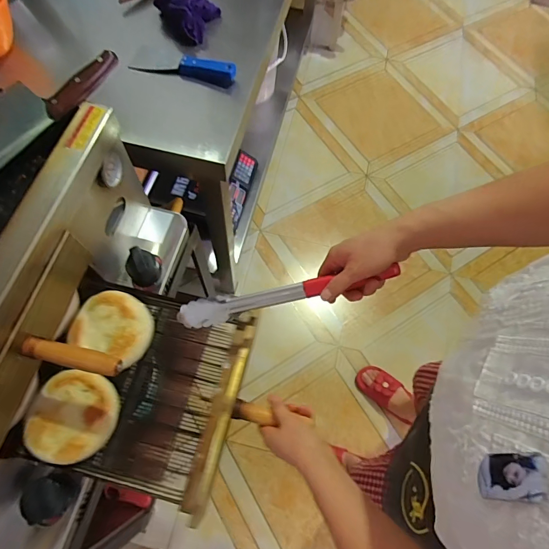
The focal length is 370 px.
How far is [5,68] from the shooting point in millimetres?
789

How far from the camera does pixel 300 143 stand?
63.99 inches

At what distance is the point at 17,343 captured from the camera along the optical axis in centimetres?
46.1

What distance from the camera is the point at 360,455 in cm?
116.3

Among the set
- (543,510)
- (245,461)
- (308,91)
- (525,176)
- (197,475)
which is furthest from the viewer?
(308,91)

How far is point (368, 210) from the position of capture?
1553 millimetres

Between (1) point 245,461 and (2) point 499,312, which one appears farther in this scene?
(1) point 245,461

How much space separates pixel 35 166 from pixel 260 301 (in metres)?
0.369

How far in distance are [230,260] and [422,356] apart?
0.752 metres

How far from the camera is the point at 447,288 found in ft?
4.561

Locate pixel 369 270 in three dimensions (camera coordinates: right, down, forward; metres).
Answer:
(0.112, -0.005, 0.435)

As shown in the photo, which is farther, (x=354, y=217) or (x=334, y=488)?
(x=354, y=217)

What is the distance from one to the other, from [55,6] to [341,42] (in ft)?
4.585

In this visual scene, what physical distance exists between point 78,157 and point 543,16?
2.714 meters

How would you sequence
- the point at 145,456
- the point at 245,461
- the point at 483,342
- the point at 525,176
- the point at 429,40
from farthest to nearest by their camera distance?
1. the point at 429,40
2. the point at 245,461
3. the point at 145,456
4. the point at 525,176
5. the point at 483,342

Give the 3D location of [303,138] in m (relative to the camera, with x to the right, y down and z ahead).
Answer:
(0.128, -0.607, 1.641)

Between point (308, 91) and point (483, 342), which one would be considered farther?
point (308, 91)

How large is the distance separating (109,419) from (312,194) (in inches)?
48.72

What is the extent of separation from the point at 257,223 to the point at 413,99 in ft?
3.392

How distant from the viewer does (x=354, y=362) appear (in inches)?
50.98

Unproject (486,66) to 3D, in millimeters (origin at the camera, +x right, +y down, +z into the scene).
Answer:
(1073, -1050, 1857)

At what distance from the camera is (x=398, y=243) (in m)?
0.419

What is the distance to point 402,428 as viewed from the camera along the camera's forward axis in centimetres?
120.8
